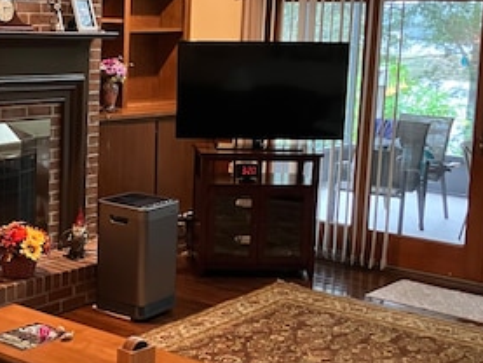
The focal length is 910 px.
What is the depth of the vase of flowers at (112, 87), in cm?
628.1
